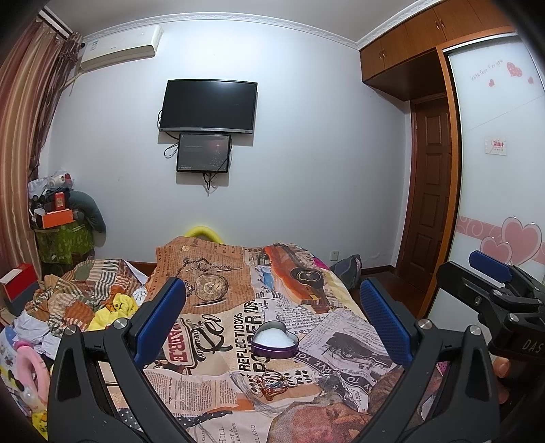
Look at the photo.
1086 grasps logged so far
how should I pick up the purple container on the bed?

Grip it gently by the rim, keep it level.

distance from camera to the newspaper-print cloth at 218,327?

47.8 centimeters.

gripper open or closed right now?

The gripper is open.

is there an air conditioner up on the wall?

Yes, there's a white one high on the left side of the wall.

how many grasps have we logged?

We've logged 1086 grasps so far.

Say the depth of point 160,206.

148.8 centimeters.

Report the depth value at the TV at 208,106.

135.7 centimeters.

